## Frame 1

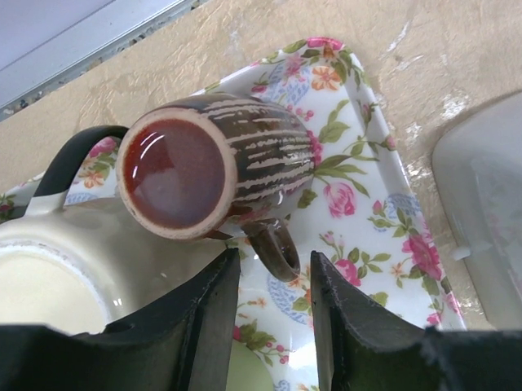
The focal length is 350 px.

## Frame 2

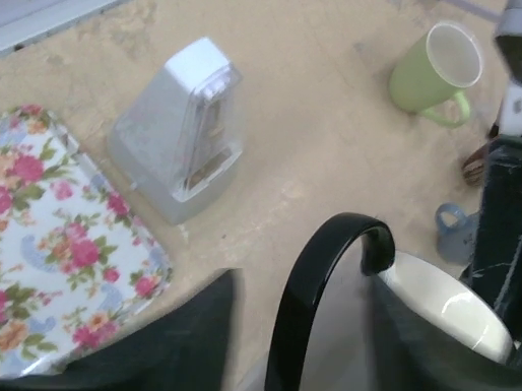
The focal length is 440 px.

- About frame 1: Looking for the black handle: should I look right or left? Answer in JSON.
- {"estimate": "left"}
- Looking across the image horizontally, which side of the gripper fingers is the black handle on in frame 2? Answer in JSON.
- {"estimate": "right"}
